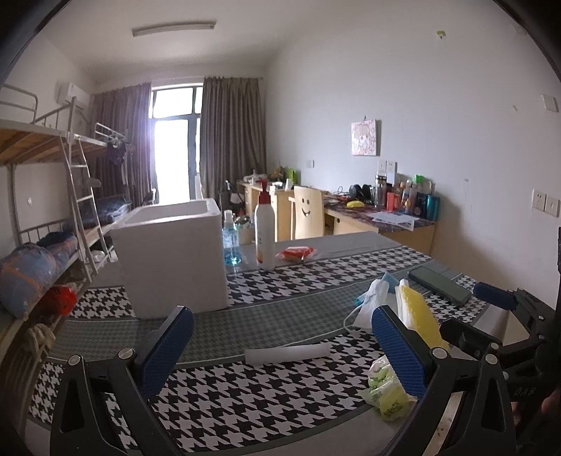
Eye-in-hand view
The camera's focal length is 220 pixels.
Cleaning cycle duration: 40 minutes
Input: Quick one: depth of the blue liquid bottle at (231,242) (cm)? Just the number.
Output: 49.1
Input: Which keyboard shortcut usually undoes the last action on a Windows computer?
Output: Ctrl+Z
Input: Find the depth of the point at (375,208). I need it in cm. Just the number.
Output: 126.6
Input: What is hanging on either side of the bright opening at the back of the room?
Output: Dark curtains
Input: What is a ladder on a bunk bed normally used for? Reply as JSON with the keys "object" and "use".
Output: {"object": "ladder", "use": "climbing up to and down from the top bunk"}
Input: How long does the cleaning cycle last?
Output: 40 minutes
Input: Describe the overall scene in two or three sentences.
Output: This is a room with pale walls and a table in the foreground covered in a black and white pattern, with various items on it. Dark gripper parts show along the bottom and right edges of the view. Furniture and a bright opening can be seen further back.
